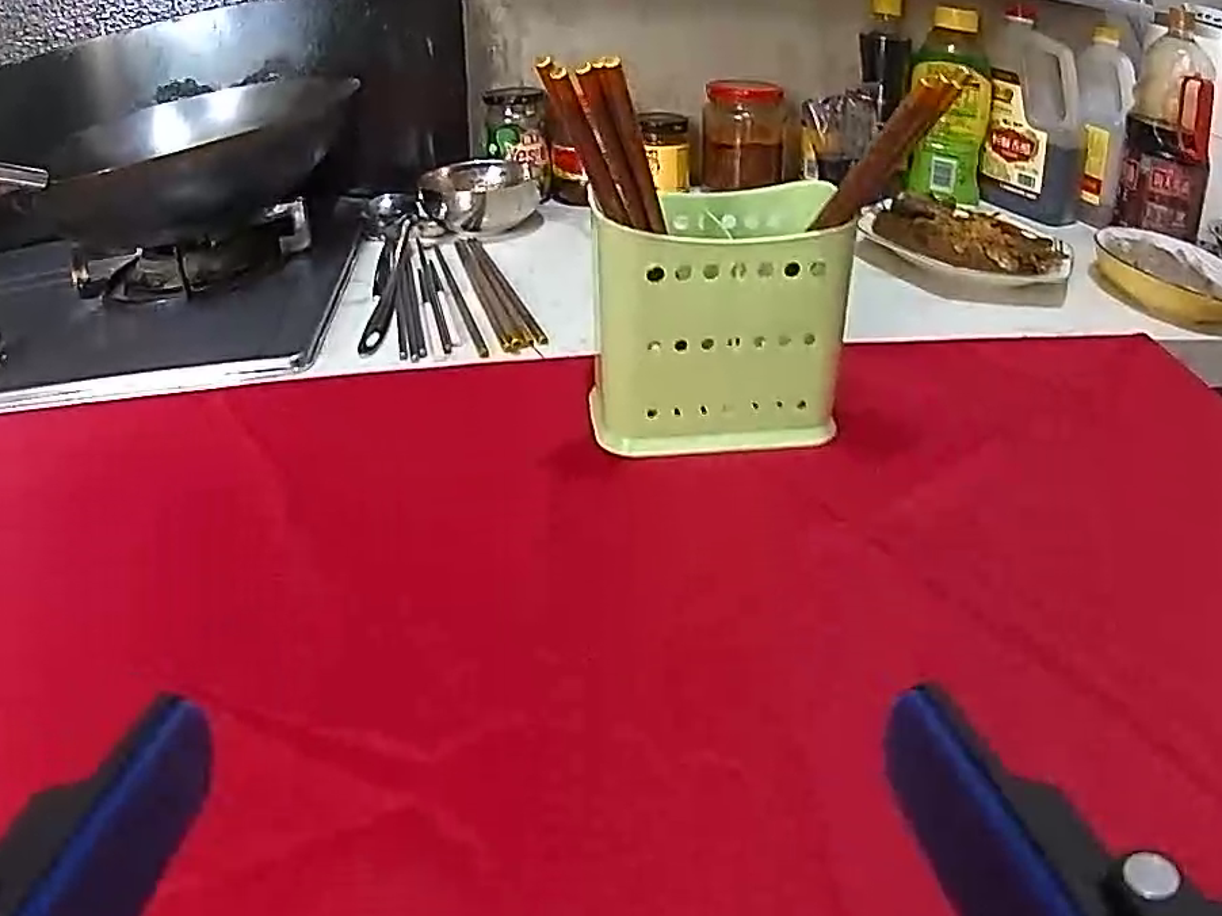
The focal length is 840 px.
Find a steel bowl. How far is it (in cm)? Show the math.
Pixel: (482, 197)
Edge pixels: (420, 196), (539, 196)
Span in the image = 539 - 420 = 119 px
Real span ≈ 11.7 cm
Depth = focal length × real span / span in the image = 840 × 11.7 / 119 = 82.6 cm
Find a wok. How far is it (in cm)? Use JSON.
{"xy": [159, 172], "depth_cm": 54.8}
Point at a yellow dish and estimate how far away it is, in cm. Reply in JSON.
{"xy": [1153, 270], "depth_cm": 61.3}
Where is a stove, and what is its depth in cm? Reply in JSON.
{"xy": [197, 306], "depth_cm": 66.3}
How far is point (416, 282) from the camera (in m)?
0.705
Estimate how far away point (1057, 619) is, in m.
0.336
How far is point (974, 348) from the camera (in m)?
0.559
